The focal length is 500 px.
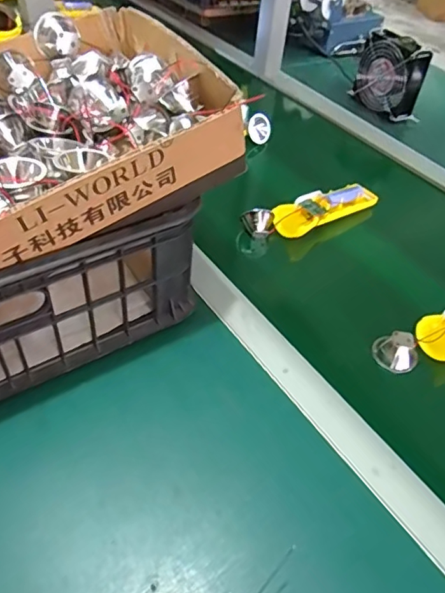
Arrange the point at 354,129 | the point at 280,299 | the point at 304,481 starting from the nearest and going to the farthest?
the point at 304,481
the point at 354,129
the point at 280,299

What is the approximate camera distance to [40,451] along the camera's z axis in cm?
41.9

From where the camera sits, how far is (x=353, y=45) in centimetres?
105.7

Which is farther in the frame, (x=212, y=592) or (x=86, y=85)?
(x=86, y=85)

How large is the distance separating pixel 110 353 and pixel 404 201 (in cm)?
67.0

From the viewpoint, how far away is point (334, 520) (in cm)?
38.5

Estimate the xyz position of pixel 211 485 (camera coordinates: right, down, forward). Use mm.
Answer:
(-9, 152, 405)

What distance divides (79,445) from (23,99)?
1.080ft

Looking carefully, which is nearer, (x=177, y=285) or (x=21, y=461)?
(x=21, y=461)

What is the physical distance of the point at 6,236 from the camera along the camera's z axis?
0.344m

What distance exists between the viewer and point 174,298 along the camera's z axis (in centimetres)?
49.9

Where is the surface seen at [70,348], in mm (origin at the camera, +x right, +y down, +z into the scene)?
(-144, 49, 476)

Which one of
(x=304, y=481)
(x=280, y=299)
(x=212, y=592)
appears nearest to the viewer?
(x=212, y=592)

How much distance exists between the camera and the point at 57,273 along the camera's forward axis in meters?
0.384

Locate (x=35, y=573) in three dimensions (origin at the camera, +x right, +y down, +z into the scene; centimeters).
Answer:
(-13.4, 20.0, 36.1)

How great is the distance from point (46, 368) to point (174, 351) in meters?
0.119

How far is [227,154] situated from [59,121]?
0.165 meters

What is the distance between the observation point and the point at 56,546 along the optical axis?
1.226ft

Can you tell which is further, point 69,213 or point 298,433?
point 298,433

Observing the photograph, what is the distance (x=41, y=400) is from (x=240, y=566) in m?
0.217

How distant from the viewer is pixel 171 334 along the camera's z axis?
1.648ft

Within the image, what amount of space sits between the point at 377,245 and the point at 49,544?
2.511 ft

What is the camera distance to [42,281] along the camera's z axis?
381 millimetres
